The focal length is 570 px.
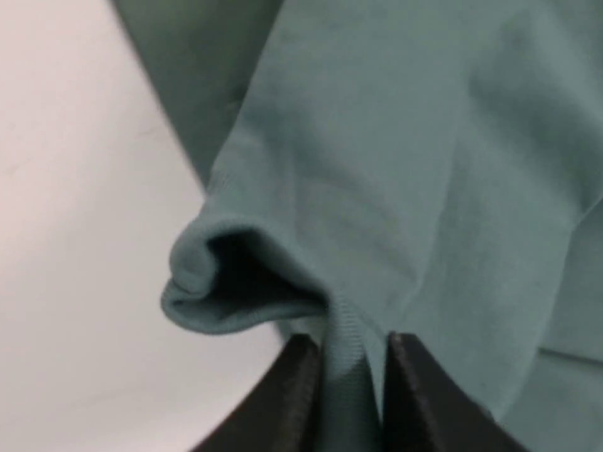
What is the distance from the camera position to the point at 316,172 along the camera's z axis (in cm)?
22.6

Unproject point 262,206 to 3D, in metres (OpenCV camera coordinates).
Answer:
(-0.016, -0.008, 0.230)

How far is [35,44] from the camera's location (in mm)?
249

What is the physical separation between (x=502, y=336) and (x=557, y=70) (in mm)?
106

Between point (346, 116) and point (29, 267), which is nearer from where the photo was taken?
point (346, 116)

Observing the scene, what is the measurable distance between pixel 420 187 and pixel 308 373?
0.140 m

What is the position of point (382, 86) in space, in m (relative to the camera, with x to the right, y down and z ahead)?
(0.032, -0.055, 0.221)

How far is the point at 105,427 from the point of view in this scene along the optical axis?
0.267 meters

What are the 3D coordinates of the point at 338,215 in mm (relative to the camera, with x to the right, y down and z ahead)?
(15, -4, 224)

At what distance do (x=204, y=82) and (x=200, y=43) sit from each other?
0.016 metres

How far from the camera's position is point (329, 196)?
0.737 ft

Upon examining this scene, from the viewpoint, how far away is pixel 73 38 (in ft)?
0.809

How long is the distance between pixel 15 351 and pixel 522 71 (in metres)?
0.250

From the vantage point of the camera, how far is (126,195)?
0.252 meters

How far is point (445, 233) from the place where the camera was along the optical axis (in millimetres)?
224

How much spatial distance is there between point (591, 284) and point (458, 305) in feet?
0.183

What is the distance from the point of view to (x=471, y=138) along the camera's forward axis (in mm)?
223

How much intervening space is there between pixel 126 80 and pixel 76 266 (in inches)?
3.32

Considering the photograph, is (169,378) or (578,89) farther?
(169,378)

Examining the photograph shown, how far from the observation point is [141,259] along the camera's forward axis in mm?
254

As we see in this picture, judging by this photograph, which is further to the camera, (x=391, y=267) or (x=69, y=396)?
(x=69, y=396)
